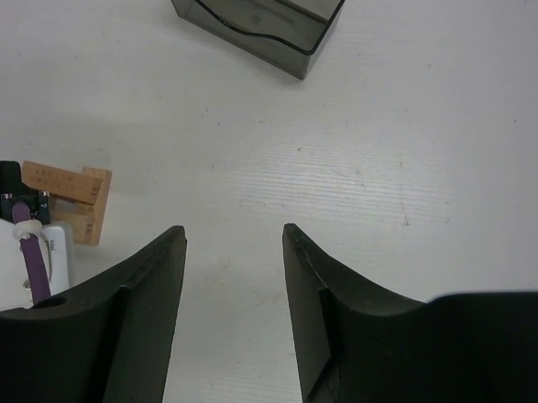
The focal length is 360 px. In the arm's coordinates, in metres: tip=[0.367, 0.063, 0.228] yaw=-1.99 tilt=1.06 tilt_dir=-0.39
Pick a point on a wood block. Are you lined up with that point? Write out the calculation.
Wood block: pixel (76, 187)
Going straight down, the gripper lands at: (255, 244)
Gap right in the picture ≈ -0.165 m
Gap up in the picture ≈ 0.053 m
Picture right, in the arm's axes = (cos(yaw), sin(yaw)) = (cos(-1.99), sin(-1.99)) = (-0.407, -0.913)
Picture up, in the arm's axes = (-sin(yaw), cos(yaw)) = (0.913, -0.407)
Move = gap right × picture right + gap up × picture up = -0.165 × (-0.407, -0.913) + 0.053 × (0.913, -0.407) = (0.116, 0.129) m
Target = tip + move = (0.367, 0.063) + (0.116, 0.129) = (0.483, 0.192) m
Length of the move = √(0.116² + 0.129²) = 0.173 m
Lined up (within 0.02 m)? 0.173 ≥ 0.02, so no
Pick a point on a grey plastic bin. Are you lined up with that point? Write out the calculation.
Grey plastic bin: pixel (276, 11)
Going straight down, the gripper lands at: (255, 244)
Gap right in the picture ≈ 0.026 m
Gap up in the picture ≈ 0.236 m
Picture right, in the arm's axes = (cos(yaw), sin(yaw)) = (cos(-1.99), sin(-1.99)) = (-0.407, -0.913)
Picture up, in the arm's axes = (-sin(yaw), cos(yaw)) = (0.913, -0.407)
Move = gap right × picture right + gap up × picture up = 0.026 × (-0.407, -0.913) + 0.236 × (0.913, -0.407) = (0.205, -0.120) m
Target = tip + move = (0.367, 0.063) + (0.205, -0.120) = (0.572, -0.057) m
Length of the move = √(0.205² + (-0.120)²) = 0.238 m
Lined up (within 0.02 m)? 0.238 ≥ 0.02, so no
